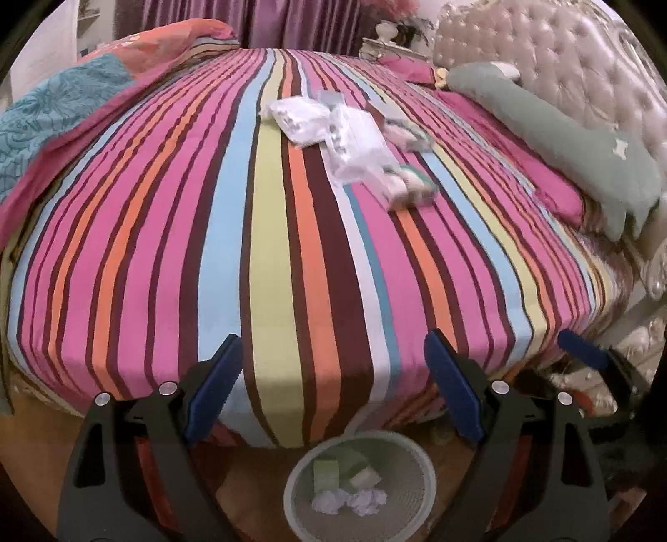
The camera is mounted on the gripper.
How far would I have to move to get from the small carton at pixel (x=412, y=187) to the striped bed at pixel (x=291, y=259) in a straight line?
approx. 14.2 cm

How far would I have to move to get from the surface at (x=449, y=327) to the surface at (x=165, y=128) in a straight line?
approx. 43.9 cm

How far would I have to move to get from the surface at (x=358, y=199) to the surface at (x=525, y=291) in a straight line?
approx. 21.1 cm

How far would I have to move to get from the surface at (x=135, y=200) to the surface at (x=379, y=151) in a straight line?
approx. 26.6 cm

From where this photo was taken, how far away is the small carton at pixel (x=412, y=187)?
approx. 23.9 cm

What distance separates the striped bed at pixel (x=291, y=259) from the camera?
approx. 19.0 cm

